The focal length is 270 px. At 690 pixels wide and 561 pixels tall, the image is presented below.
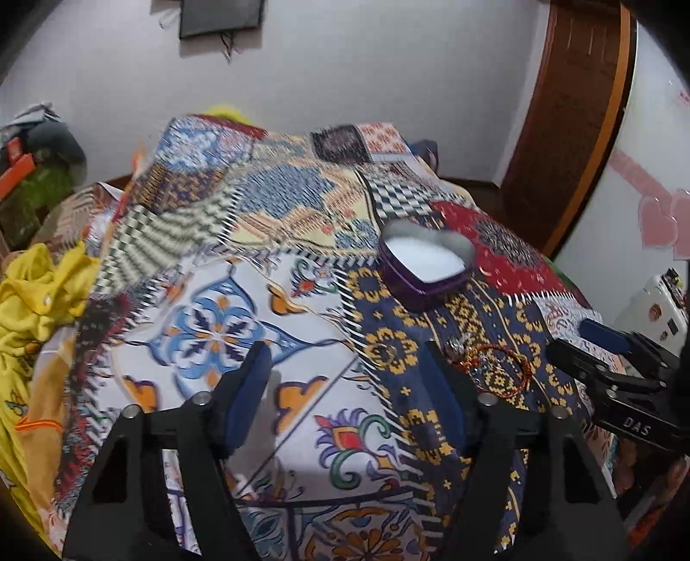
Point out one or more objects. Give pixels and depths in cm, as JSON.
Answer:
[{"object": "bed", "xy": [268, 302], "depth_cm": 19.2}]

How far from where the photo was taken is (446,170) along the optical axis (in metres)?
1.754

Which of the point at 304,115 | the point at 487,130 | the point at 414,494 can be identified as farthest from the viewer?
the point at 487,130

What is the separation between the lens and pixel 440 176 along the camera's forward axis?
1778 mm

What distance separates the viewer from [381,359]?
187 mm

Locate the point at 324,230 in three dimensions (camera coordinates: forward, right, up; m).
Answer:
(0.291, -0.023, 0.053)

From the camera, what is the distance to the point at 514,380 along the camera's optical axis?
169mm

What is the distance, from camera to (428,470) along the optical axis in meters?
0.115

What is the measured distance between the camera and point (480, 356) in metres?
0.190

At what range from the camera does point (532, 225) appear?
1.614m

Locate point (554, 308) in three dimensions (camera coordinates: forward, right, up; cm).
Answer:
(21.4, 21.9, -3.2)

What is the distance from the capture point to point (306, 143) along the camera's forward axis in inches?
27.61

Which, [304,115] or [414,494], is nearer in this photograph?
[414,494]

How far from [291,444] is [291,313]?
100mm

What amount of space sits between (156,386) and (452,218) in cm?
37.1

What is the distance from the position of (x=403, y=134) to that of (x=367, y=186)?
137.4 cm

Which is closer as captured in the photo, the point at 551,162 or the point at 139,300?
the point at 139,300

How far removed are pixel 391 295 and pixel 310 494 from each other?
17.7cm
